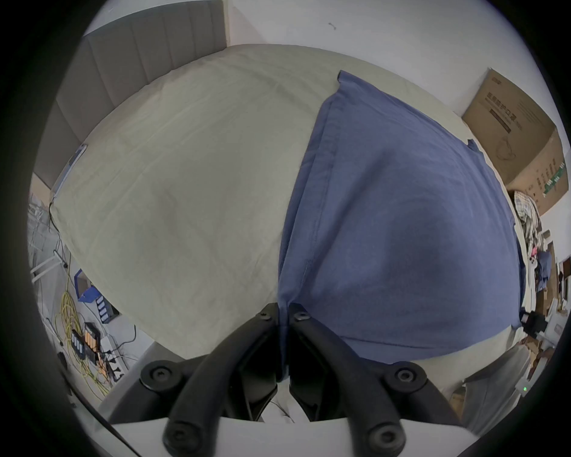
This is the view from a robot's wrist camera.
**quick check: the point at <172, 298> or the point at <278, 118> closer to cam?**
The point at <172, 298>.

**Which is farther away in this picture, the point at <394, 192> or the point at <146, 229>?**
The point at <394, 192>.

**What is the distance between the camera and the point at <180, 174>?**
~0.148 m.

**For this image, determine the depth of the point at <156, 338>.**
~0.089 m.

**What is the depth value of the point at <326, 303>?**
~0.114 m.

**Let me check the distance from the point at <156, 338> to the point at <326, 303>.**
~0.136 m.

